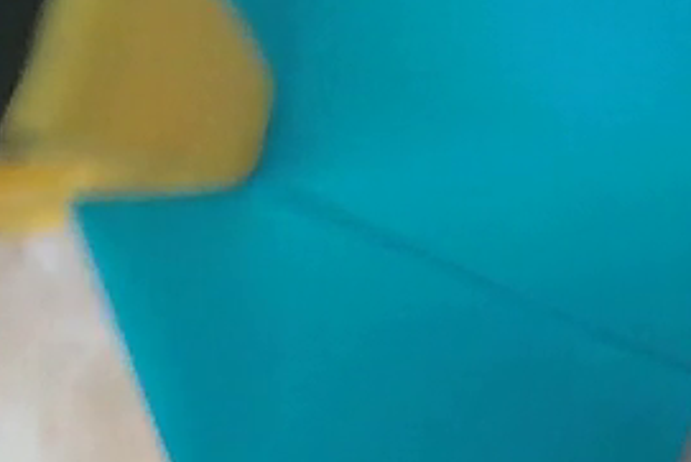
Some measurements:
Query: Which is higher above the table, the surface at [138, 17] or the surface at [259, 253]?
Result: the surface at [138, 17]
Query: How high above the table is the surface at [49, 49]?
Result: approximately 7.1 cm
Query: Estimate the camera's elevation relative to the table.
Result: approximately 14.7 cm
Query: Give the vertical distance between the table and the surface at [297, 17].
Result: approximately 2.6 cm
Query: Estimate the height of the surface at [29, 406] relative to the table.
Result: approximately 0.0 cm
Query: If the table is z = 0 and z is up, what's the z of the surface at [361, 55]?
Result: approximately 2.2 cm
